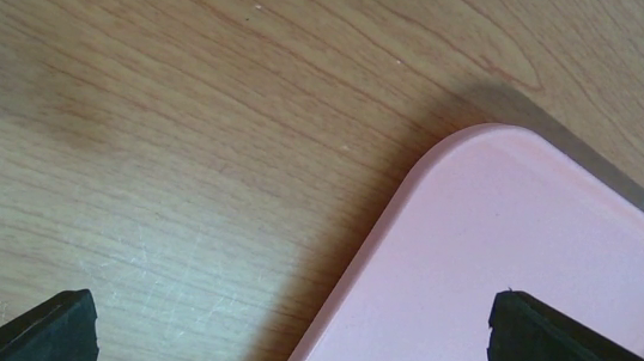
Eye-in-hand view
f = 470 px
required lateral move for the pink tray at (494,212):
right
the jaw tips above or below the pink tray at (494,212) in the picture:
below
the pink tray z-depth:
18cm
